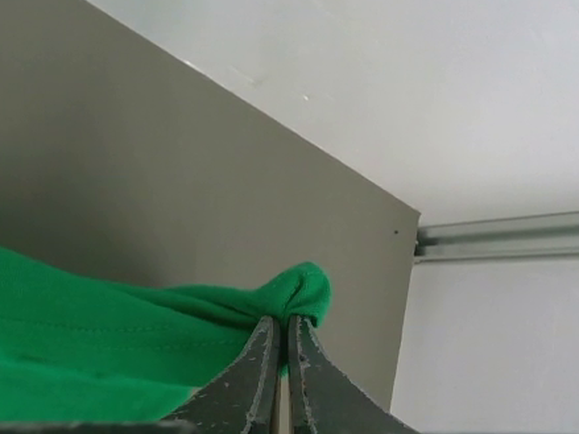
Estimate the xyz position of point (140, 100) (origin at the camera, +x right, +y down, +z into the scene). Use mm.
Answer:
(-83, -64, 294)

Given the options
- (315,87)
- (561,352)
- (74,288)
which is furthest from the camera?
(561,352)

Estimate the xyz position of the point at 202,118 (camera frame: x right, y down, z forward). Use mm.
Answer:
(-53, -60, 321)

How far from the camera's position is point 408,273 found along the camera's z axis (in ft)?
1.476

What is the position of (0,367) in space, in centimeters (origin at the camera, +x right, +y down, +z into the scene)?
(-13.7, 7.1, 24.0)

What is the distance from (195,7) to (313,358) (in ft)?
0.724

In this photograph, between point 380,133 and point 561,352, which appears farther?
point 561,352

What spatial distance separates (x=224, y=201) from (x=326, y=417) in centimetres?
25.8

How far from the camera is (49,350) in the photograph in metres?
0.241

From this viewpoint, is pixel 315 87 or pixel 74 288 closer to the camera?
pixel 74 288

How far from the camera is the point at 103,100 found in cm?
27.9

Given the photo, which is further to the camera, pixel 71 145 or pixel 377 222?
pixel 377 222

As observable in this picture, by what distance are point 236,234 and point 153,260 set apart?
60mm

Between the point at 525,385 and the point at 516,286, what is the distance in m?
0.085

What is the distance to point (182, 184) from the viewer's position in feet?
1.006

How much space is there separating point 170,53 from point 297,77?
0.075m

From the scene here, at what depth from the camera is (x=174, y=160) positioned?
0.305 m

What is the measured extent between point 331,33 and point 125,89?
115mm

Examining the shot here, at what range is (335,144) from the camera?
0.379 m

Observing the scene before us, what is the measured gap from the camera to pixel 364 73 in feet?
0.968

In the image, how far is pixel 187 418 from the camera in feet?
0.247

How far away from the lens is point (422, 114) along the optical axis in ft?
1.055

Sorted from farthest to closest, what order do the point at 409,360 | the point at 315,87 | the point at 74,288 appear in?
the point at 409,360, the point at 315,87, the point at 74,288
